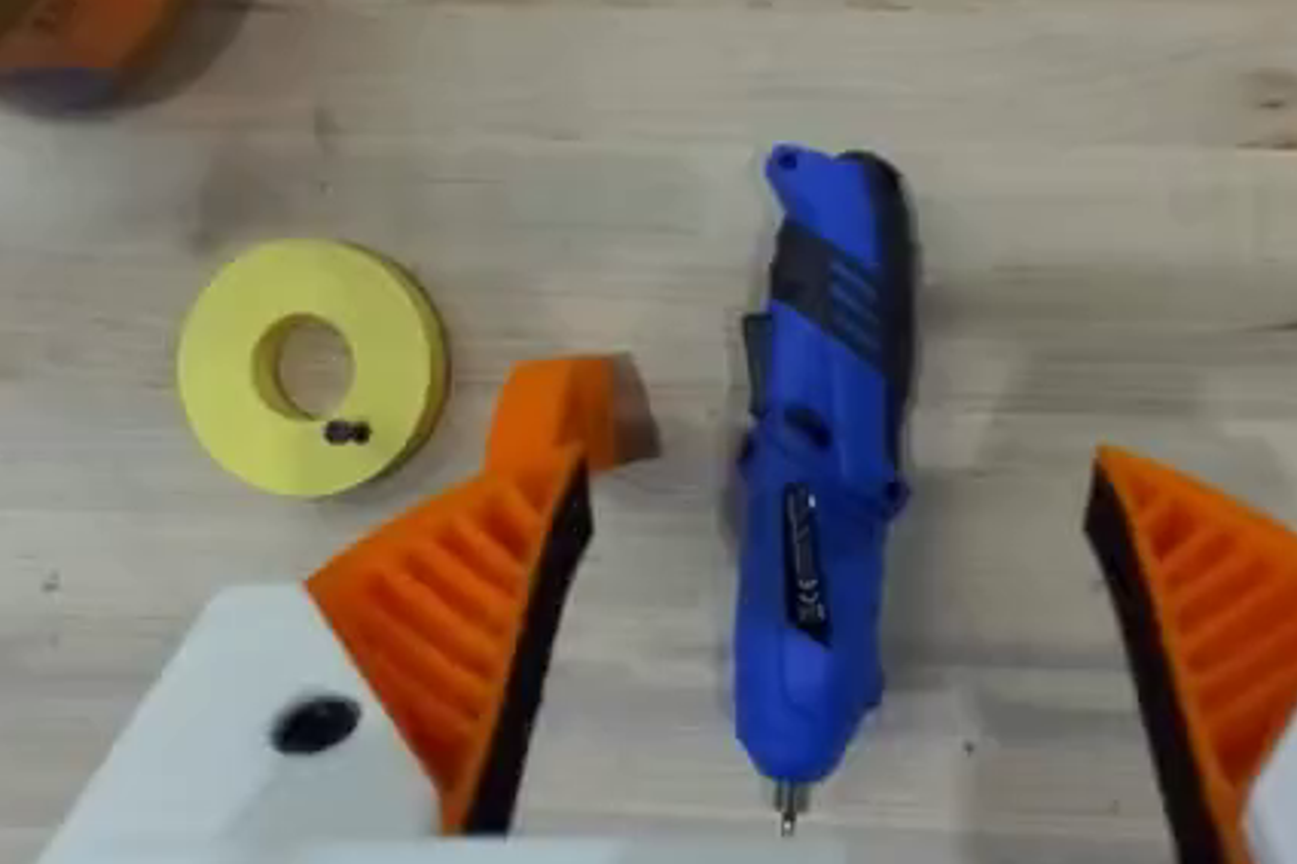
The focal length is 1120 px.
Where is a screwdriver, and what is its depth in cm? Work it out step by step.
Location: (822, 532)
Edge pixels: (799, 814), (843, 153)
Size in the image = sqrt((843 - 799)^2 + (814 - 153)^2) = 662 px
Physical size: about 21.7 cm
Depth = focal length * physical size / size in the image = 1120 * 21.7 / 662 = 36.7 cm
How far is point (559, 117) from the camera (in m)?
0.388
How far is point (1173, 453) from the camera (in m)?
0.380
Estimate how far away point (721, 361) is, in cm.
38.8
